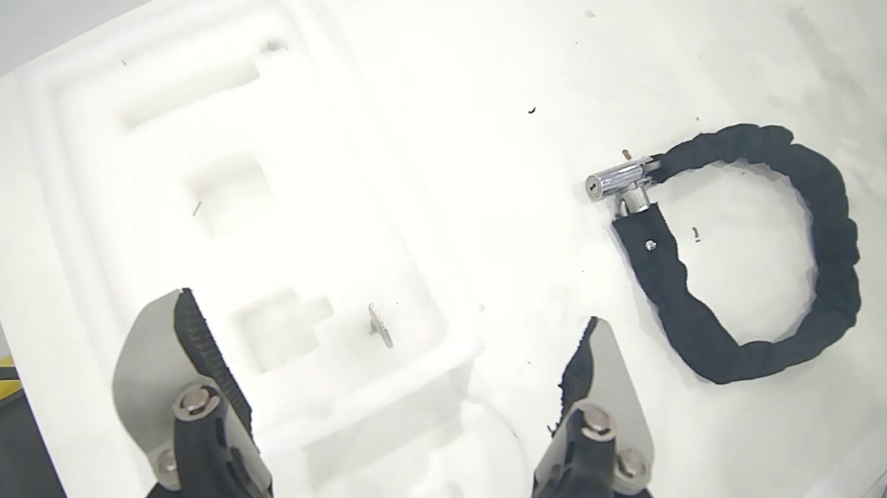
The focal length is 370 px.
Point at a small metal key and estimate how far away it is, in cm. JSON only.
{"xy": [378, 325], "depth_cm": 22.1}
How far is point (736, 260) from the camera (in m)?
0.272
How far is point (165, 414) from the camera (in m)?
0.088
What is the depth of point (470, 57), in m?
0.293
